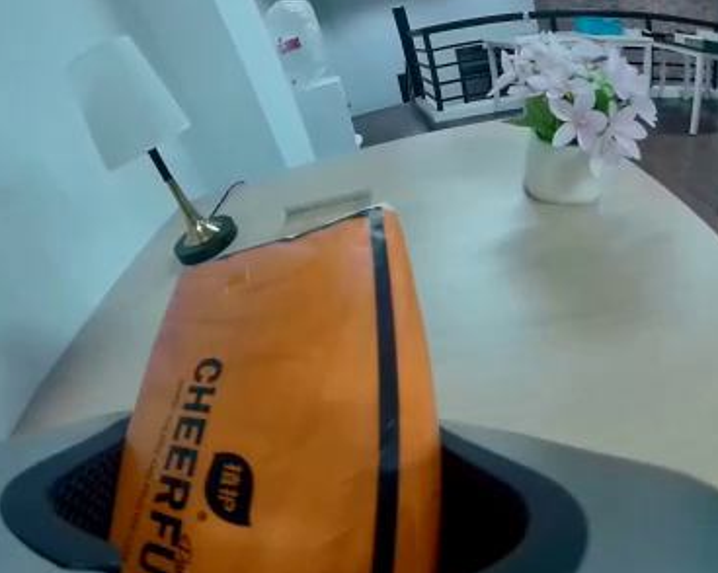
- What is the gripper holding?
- It is holding an orange pack with a black stripe and black lettering.
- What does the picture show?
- A gripper holds an orange package over a pale table with a white lamp and a pot of pale pink flowers, with a black railing and a white table in the background.
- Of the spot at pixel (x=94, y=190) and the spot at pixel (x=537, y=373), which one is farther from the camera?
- the spot at pixel (x=94, y=190)
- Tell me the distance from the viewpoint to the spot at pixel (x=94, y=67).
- approx. 23.6 centimeters
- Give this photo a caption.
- An orange pack held above a table with a lamp and flowers.
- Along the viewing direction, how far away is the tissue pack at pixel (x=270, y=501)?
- approx. 6.5 centimeters
